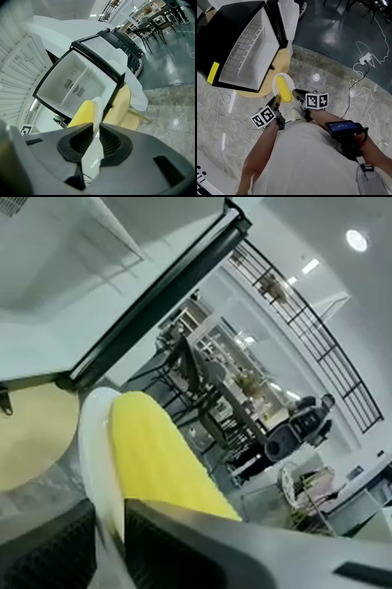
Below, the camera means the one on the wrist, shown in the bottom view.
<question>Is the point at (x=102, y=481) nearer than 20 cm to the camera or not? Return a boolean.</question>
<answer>True</answer>
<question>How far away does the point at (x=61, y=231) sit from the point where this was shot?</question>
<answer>The depth of the point at (x=61, y=231) is 36.1 cm.</answer>
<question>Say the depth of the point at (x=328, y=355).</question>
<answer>The depth of the point at (x=328, y=355) is 671.2 cm.</answer>
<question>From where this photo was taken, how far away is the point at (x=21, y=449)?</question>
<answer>Measured from the camera, the point at (x=21, y=449) is 27.1 cm away.</answer>
